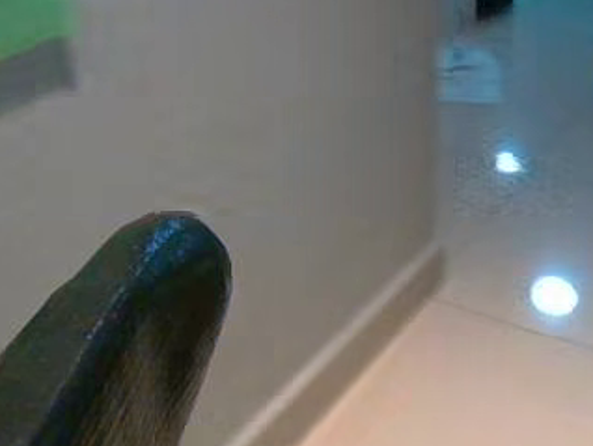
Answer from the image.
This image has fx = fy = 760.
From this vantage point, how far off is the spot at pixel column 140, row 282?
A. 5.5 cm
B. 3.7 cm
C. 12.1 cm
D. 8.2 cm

D

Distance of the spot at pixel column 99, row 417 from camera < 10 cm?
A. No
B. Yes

B

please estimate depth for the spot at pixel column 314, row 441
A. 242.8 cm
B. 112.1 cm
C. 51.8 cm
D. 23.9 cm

B

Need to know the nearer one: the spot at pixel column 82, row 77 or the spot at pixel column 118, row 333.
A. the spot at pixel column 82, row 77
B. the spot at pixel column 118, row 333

B

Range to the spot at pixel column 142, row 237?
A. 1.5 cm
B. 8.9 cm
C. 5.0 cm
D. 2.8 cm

B

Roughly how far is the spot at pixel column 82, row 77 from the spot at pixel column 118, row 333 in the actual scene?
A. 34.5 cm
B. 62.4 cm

B

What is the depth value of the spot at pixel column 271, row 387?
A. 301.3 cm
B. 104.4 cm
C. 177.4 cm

B

